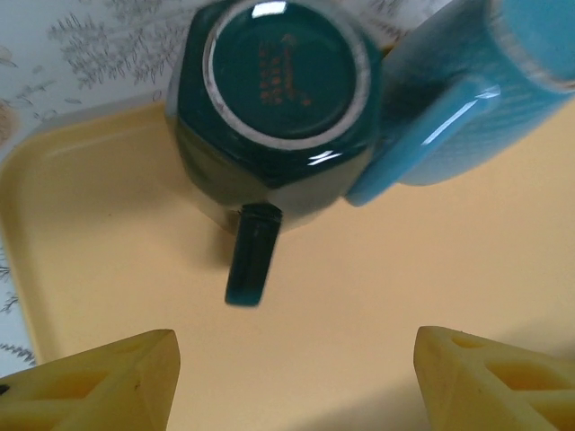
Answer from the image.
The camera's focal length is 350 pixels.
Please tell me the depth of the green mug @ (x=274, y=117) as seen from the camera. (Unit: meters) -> 0.095 m.
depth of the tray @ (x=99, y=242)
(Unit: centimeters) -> 18.8 cm.
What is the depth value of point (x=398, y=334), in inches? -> 8.2 in.
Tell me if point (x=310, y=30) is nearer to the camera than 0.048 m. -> No.
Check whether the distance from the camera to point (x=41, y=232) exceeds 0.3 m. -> No.
